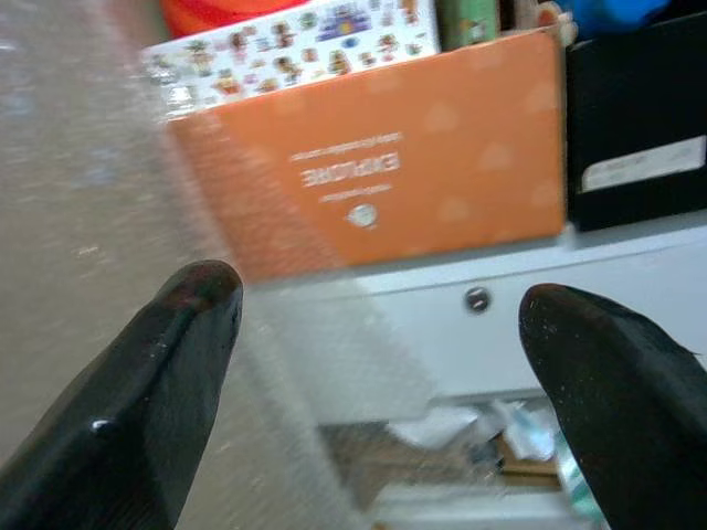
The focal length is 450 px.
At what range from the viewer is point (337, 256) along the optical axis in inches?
13.89

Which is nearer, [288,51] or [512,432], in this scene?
[288,51]

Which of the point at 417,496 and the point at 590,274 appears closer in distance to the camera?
the point at 590,274

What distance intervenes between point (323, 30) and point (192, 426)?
0.296 m

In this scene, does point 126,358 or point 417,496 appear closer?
point 126,358

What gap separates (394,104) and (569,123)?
0.112 meters

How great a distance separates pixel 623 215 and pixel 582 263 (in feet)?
0.148

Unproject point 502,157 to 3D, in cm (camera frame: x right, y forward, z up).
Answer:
(9.7, 30.1, 7.2)

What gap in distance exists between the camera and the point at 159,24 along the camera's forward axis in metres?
0.335

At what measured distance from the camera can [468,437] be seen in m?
0.431

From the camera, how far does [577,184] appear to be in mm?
300

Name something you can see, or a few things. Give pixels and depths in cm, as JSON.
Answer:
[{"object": "orange carton", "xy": [377, 178], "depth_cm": 32.1}]

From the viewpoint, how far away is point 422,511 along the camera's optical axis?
0.483m

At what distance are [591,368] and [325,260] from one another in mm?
289

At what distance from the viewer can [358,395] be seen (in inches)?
16.27

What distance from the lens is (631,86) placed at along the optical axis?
0.267 m

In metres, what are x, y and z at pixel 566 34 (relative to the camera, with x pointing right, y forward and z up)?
(0.123, 0.263, 0.135)

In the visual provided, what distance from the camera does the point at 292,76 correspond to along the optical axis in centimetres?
31.8
